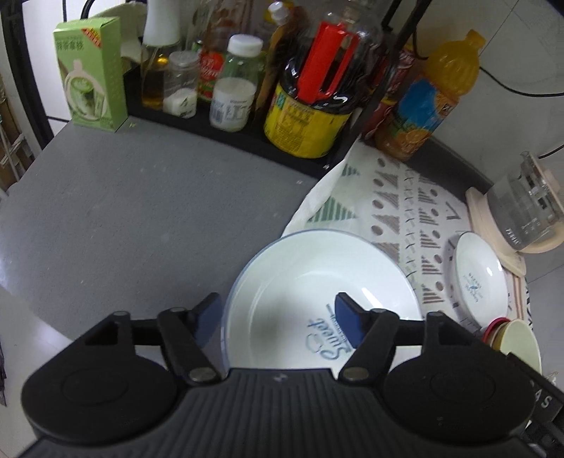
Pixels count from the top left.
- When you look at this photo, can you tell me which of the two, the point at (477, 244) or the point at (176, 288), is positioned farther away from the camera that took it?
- The point at (477, 244)
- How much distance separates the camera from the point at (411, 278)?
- 309 mm
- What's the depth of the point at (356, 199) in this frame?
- 344 mm
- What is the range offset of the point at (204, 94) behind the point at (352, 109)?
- 52 mm
